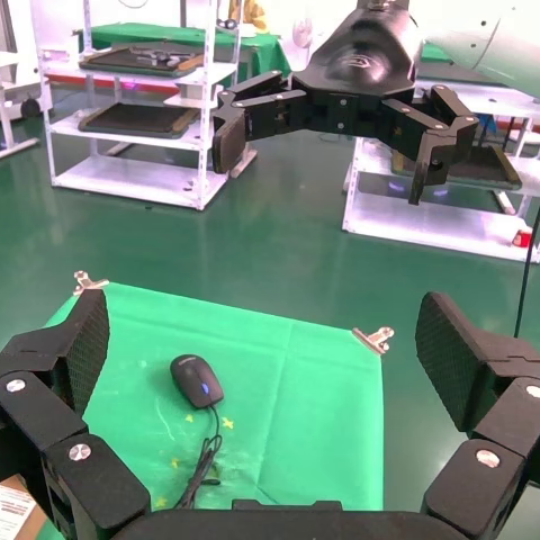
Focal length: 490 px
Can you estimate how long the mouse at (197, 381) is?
approx. 8.9 centimeters
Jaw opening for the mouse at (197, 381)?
approx. 5.7 centimeters
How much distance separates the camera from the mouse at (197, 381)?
approx. 72.7 centimeters
